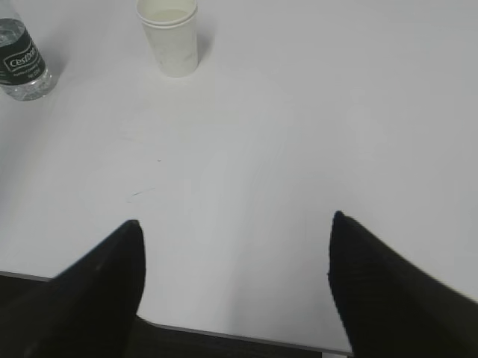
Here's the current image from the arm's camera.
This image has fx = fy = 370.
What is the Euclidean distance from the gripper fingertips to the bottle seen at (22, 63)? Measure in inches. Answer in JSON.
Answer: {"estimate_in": 15.7}
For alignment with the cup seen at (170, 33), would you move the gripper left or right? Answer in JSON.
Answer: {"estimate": "left"}
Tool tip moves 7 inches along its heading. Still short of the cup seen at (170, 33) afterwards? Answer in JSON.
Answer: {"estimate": true}
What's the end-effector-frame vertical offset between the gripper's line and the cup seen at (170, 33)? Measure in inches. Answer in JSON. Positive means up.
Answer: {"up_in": 1.4}
